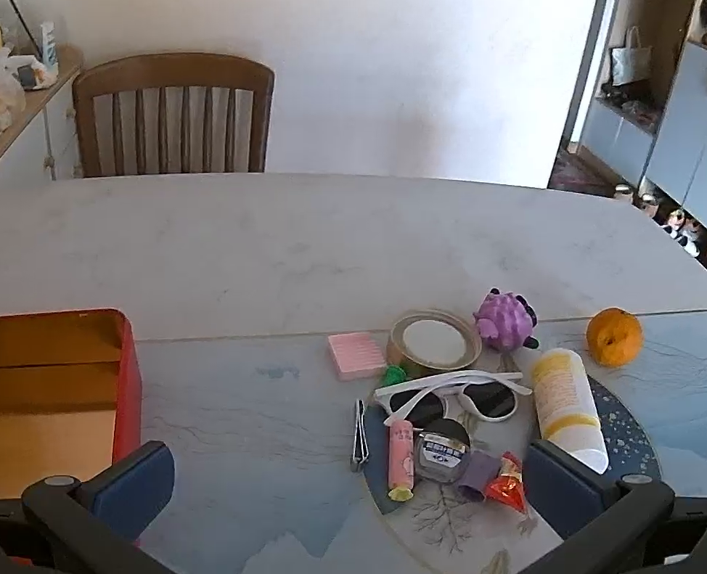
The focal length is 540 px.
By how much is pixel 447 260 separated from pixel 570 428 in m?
0.262

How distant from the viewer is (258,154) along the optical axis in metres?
1.201

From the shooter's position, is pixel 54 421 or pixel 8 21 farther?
pixel 8 21

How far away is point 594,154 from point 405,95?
209.1 cm

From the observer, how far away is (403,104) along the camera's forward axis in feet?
4.340

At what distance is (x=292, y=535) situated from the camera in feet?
0.997

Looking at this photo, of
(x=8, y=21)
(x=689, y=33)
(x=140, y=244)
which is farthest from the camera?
(x=689, y=33)

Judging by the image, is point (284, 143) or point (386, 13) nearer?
point (386, 13)

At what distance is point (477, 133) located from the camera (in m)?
1.418

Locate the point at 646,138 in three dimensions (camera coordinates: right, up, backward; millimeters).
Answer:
(1529, 797, -2482)

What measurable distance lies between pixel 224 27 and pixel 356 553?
1146 millimetres

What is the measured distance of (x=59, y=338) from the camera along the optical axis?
1.164 ft

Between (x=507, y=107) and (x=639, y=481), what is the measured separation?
1.444 metres

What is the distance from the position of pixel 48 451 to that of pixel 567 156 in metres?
3.182

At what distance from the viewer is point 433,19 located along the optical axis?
1198 millimetres

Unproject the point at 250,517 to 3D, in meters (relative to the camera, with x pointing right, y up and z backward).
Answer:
(-0.064, -0.142, -0.310)

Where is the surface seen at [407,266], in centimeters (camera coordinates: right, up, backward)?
(5.5, 2.1, -55.1)

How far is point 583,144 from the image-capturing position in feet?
9.913

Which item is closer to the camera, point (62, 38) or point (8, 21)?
point (8, 21)

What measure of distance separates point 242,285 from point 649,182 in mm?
2674

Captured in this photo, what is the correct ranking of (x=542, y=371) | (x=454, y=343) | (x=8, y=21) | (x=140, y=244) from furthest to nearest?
1. (x=8, y=21)
2. (x=140, y=244)
3. (x=454, y=343)
4. (x=542, y=371)

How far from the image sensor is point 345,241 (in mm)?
575

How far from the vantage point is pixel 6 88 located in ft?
2.271
